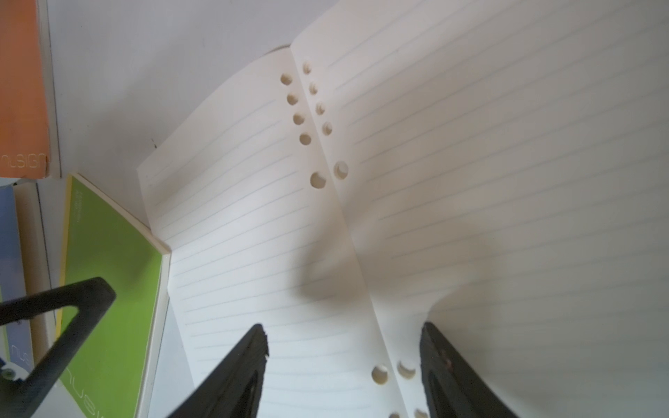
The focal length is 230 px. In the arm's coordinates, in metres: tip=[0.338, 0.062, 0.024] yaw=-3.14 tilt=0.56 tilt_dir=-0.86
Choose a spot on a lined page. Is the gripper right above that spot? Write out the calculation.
Lined page: pixel (254, 231)
Going straight down, the gripper lands at: (353, 316)
Offset right in the image ≈ -0.057 m
Offset up in the image ≈ 0.036 m
Image right, in the arm's axes = (cos(yaw), sin(yaw)) = (cos(-3.14), sin(-3.14)) = (-1.000, -0.002)
Image up, in the arm's axes = (-sin(yaw), cos(yaw)) = (0.002, -1.000)
Move = offset right × image right + offset up × image up = -0.057 × (-1.000, -0.002) + 0.036 × (0.002, -1.000) = (0.057, -0.036) m
New position = tip + move = (0.338, 0.062) + (0.057, -0.036) = (0.395, 0.026) m
Length of the move = √(0.057² + (-0.036)²) = 0.067 m
Lined up (within 0.02 m)? 0.067 ≥ 0.02, so no
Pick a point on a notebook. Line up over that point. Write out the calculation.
Notebook: pixel (426, 167)
Going straight down, the gripper lands at: (353, 316)
Offset right in the image ≈ 0.032 m
Offset up in the image ≈ 0.066 m
Image right, in the arm's axes = (cos(yaw), sin(yaw)) = (cos(-3.14), sin(-3.14)) = (-1.000, -0.002)
Image up, in the arm's axes = (-sin(yaw), cos(yaw)) = (0.002, -1.000)
Move = offset right × image right + offset up × image up = 0.032 × (-1.000, -0.002) + 0.066 × (0.002, -1.000) = (-0.032, -0.066) m
New position = tip + move = (0.338, 0.062) + (-0.032, -0.066) = (0.306, -0.004) m
Length of the move = √((-0.032)² + (-0.066)²) = 0.073 m
Lined up before the move (within 0.02 m)? 0.073 ≥ 0.02, so no
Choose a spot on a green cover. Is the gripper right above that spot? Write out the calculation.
Green cover: pixel (110, 251)
Going straight down, the gripper lands at: (353, 316)
Offset right in the image ≈ -0.205 m
Offset up in the image ≈ 0.011 m
Image right, in the arm's axes = (cos(yaw), sin(yaw)) = (cos(-3.14), sin(-3.14)) = (-1.000, -0.002)
Image up, in the arm's axes = (-sin(yaw), cos(yaw)) = (0.002, -1.000)
Move = offset right × image right + offset up × image up = -0.205 × (-1.000, -0.002) + 0.011 × (0.002, -1.000) = (0.205, -0.011) m
New position = tip + move = (0.338, 0.062) + (0.205, -0.011) = (0.543, 0.051) m
Length of the move = √(0.205² + (-0.011)²) = 0.205 m
Lined up (within 0.02 m)? 0.205 ≥ 0.02, so no
